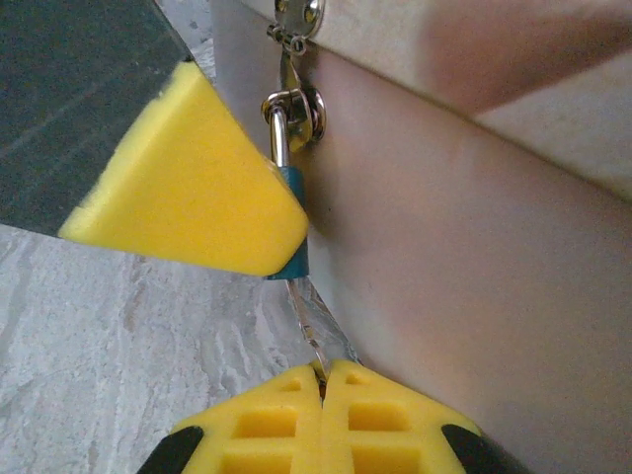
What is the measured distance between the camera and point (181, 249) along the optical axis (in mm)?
64

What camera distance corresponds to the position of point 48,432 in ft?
0.626

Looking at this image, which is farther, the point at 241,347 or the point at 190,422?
the point at 241,347

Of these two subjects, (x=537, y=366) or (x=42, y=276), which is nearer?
(x=537, y=366)

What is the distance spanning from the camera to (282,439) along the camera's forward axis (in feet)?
0.200

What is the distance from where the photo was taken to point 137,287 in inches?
9.54

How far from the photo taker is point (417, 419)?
66 mm

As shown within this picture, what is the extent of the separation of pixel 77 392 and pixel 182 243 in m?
0.192

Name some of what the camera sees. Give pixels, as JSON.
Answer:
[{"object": "padlock", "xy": [299, 265]}, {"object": "key", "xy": [308, 330]}]

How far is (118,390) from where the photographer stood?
0.642ft

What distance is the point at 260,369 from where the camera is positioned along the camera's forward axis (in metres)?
0.180

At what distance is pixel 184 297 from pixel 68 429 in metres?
0.083

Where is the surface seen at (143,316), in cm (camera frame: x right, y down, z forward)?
(-10.2, 4.7, 22.4)

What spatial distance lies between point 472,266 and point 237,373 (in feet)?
0.484

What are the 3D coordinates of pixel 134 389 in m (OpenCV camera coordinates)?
(-0.092, 0.077, 0.193)

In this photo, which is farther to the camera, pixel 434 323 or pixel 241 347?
pixel 241 347

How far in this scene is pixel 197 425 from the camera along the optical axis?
0.065 metres

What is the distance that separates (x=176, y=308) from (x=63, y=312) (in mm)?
88
